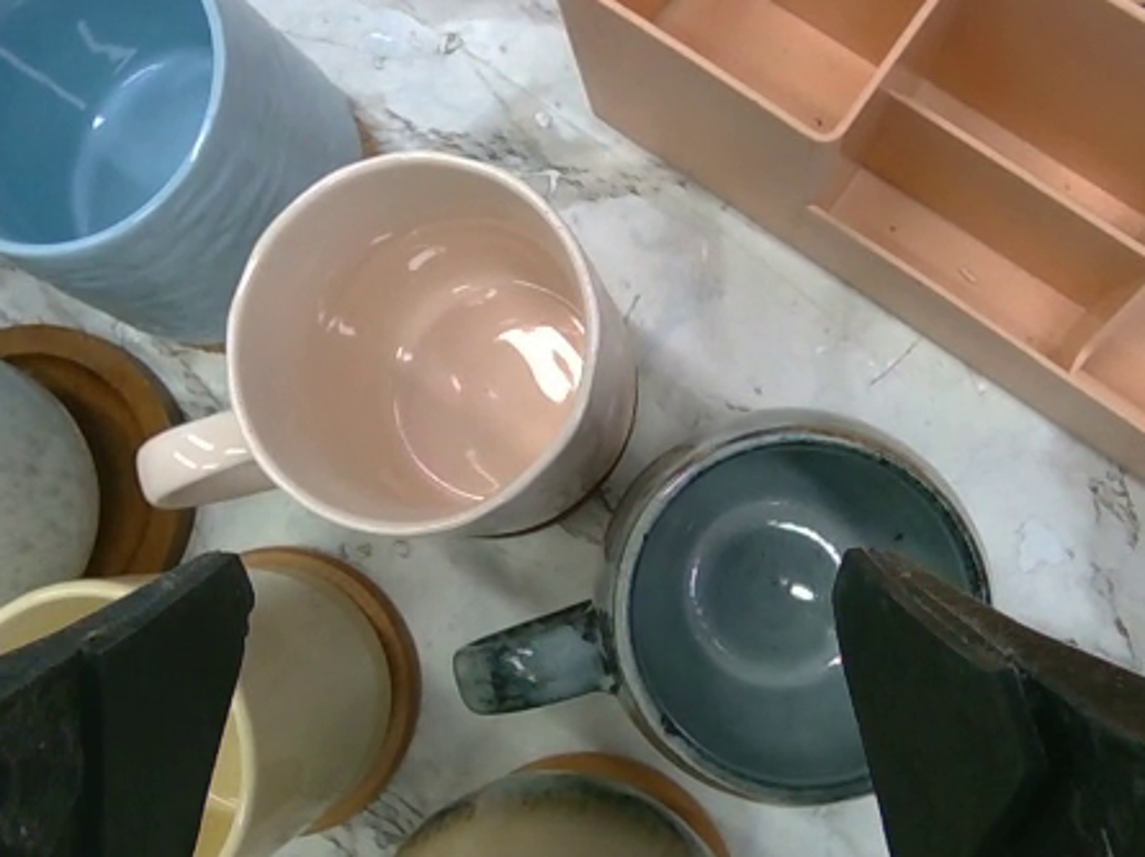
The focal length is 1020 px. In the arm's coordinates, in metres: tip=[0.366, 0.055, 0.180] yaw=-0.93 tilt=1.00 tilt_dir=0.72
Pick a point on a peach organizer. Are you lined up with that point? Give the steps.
Peach organizer: at (927, 117)
Going straight down, the gripper lands at: (597, 566)
Offset right in the picture ≈ 0.083 m
Offset up in the picture ≈ 0.109 m
Picture right, in the arm's axes = (cos(yaw), sin(yaw)) = (cos(-0.93), sin(-0.93)) = (0.598, -0.802)
Picture up, in the arm's axes = (-sin(yaw), cos(yaw)) = (0.802, 0.598)
Move = offset right × picture right + offset up × picture up = 0.083 × (0.598, -0.802) + 0.109 × (0.802, 0.598) = (0.137, -0.001) m
Target = tip + move = (0.366, 0.055) + (0.137, -0.001) = (0.503, 0.054) m
Length of the move = √(0.137² + (-0.001)²) = 0.137 m
Lined up (within 0.02 m)? 0.137 ≥ 0.02, so no
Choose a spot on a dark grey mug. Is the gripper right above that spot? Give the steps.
Dark grey mug: at (703, 631)
Going straight down, the gripper lands at: (597, 566)
Offset right in the picture ≈ 0.024 m
Offset up in the picture ≈ -0.020 m
Picture right, in the arm's axes = (cos(yaw), sin(yaw)) = (cos(-0.93), sin(-0.93)) = (0.598, -0.802)
Picture up, in the arm's axes = (-sin(yaw), cos(yaw)) = (0.802, 0.598)
Move = offset right × picture right + offset up × picture up = 0.024 × (0.598, -0.802) + (-0.020) × (0.802, 0.598) = (-0.002, -0.031) m
Target = tip + move = (0.366, 0.055) + (-0.002, -0.031) = (0.364, 0.024) m
Length of the move = √((-0.002)² + (-0.031)²) = 0.031 m
Lined up (within 0.02 m)? 0.031 ≥ 0.02, so no
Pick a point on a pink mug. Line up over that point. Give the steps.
Pink mug: at (436, 382)
Going straight down, the gripper lands at: (597, 566)
Offset right in the picture ≈ -0.058 m
Offset up in the picture ≈ 0.057 m
Picture right, in the arm's axes = (cos(yaw), sin(yaw)) = (cos(-0.93), sin(-0.93)) = (0.598, -0.802)
Picture up, in the arm's axes = (-sin(yaw), cos(yaw)) = (0.802, 0.598)
Move = offset right × picture right + offset up × picture up = -0.058 × (0.598, -0.802) + 0.057 × (0.802, 0.598) = (0.011, 0.081) m
Target = tip + move = (0.366, 0.055) + (0.011, 0.081) = (0.377, 0.136) m
Length of the move = √(0.011² + 0.081²) = 0.082 m
Lined up before moving (within 0.02 m)? 0.082 ≥ 0.02, so no
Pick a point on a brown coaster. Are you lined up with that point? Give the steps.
Brown coaster: at (114, 400)
Going straight down, the gripper lands at: (597, 566)
Offset right in the picture ≈ -0.164 m
Offset up in the picture ≈ 0.054 m
Picture right, in the arm's axes = (cos(yaw), sin(yaw)) = (cos(-0.93), sin(-0.93)) = (0.598, -0.802)
Picture up, in the arm's axes = (-sin(yaw), cos(yaw)) = (0.802, 0.598)
Move = offset right × picture right + offset up × picture up = -0.164 × (0.598, -0.802) + 0.054 × (0.802, 0.598) = (-0.055, 0.164) m
Target = tip + move = (0.366, 0.055) + (-0.055, 0.164) = (0.311, 0.219) m
Length of the move = √((-0.055)² + 0.164²) = 0.173 m
Lined up (within 0.02 m)? 0.173 ≥ 0.02, so no
